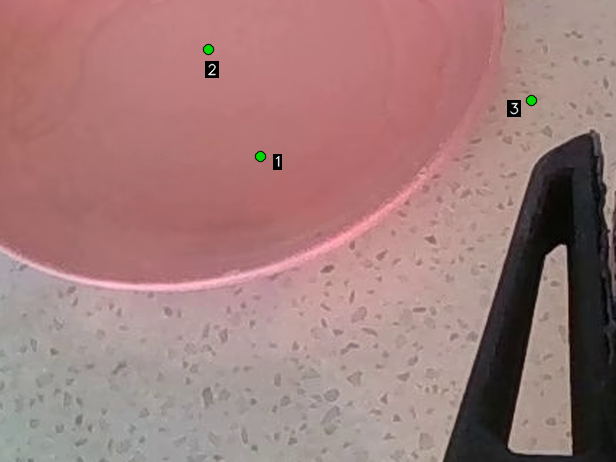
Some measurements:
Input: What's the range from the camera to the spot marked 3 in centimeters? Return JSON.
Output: {"result_cm": 32.5}
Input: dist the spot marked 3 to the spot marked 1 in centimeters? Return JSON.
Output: {"result_cm": 9.7}
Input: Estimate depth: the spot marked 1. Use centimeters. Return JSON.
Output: {"result_cm": 33.7}
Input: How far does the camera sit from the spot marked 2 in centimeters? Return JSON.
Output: {"result_cm": 36.5}
